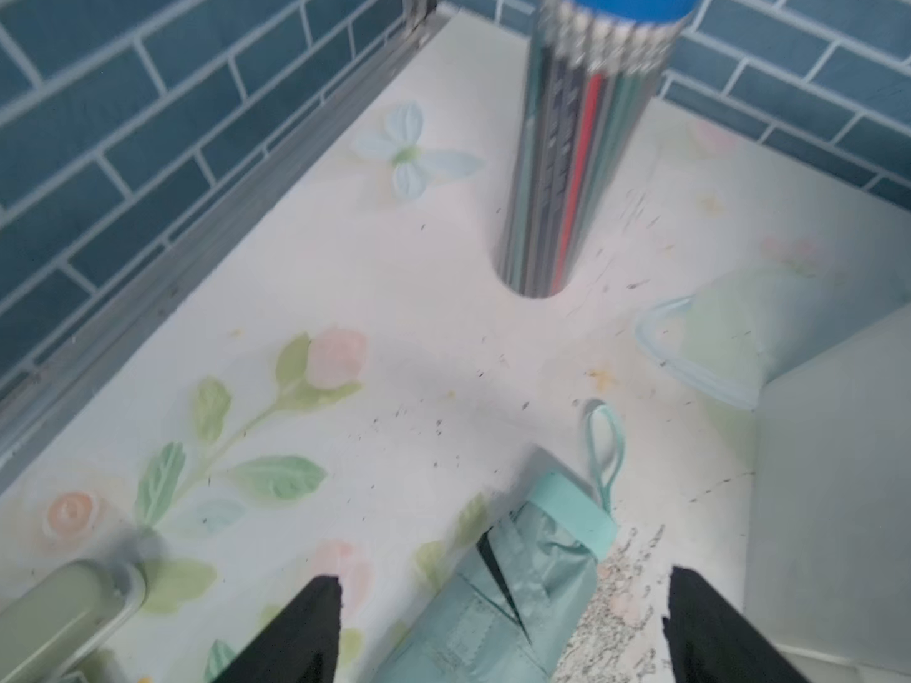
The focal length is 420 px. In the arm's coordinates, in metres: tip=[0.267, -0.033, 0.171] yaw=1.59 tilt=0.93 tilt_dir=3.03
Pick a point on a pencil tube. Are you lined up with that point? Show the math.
Pencil tube: at (571, 152)
Going straight down, the gripper lands at: (456, 566)
Error right in the image ~ 0.043 m
Error up in the image ~ 0.178 m
Image right, in the arm's axes = (cos(yaw), sin(yaw)) = (cos(1.59), sin(1.59)) = (-0.019, 1.000)
Image up, in the arm's axes = (-sin(yaw), cos(yaw)) = (-1.000, -0.019)
Move = error right * image right + error up * image up = 0.043 * (-0.019, 1.000) + 0.178 * (-1.000, -0.019) = (-0.179, 0.040) m
Target = tip + move = (0.267, -0.033) + (-0.179, 0.040) = (0.088, 0.007) m
Distance to move = sqrt((-0.179)**2 + 0.040**2) = 0.183 m
Lined up (within 0.02 m)? 0.183 >= 0.02, so no
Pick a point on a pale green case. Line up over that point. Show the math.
Pale green case: at (47, 620)
Going straight down, the gripper lands at: (456, 566)
Error right in the image ~ -0.188 m
Error up in the image ~ -0.019 m
Image right, in the arm's axes = (cos(yaw), sin(yaw)) = (cos(1.59), sin(1.59)) = (-0.019, 1.000)
Image up, in the arm's axes = (-sin(yaw), cos(yaw)) = (-1.000, -0.019)
Move = error right * image right + error up * image up = -0.188 * (-0.019, 1.000) + (-0.019) * (-1.000, -0.019) = (0.023, -0.188) m
Target = tip + move = (0.267, -0.033) + (0.023, -0.188) = (0.290, -0.221) m
Distance to move = sqrt(0.023**2 + (-0.188)**2) = 0.189 m
Lined up to begin with (within 0.02 m)? 0.189 >= 0.02, so no
